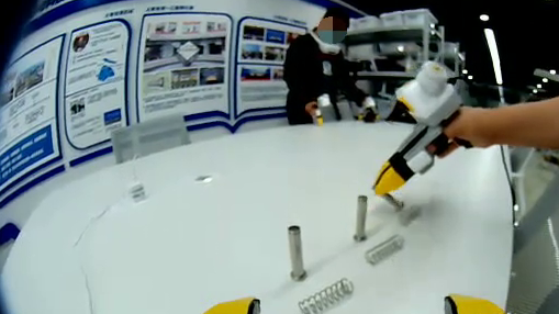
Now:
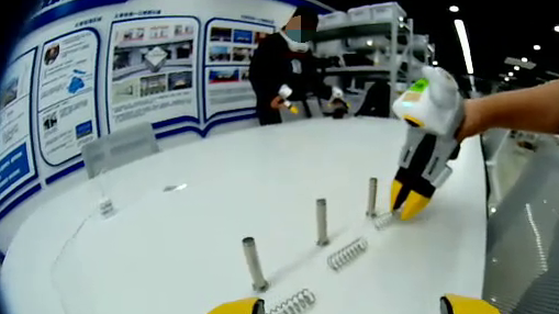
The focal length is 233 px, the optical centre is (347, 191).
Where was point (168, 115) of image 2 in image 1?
[199, 109]
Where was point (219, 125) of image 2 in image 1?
[249, 122]
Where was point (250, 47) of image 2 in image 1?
[283, 47]
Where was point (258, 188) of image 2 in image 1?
[294, 184]
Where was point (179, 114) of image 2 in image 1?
[210, 109]
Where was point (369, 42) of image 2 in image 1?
[400, 48]
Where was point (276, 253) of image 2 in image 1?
[313, 245]
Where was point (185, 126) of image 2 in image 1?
[215, 121]
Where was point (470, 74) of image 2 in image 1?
[499, 84]
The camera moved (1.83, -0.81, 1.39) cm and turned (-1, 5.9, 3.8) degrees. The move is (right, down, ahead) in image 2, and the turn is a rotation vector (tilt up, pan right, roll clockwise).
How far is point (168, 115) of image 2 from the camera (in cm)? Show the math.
In image 1: (199, 109)
Lens distortion: too large to triangulate
Depth ~ 160.6 cm
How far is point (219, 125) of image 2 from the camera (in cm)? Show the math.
In image 1: (249, 122)
Lens distortion: too large to triangulate
Depth ~ 215.1 cm
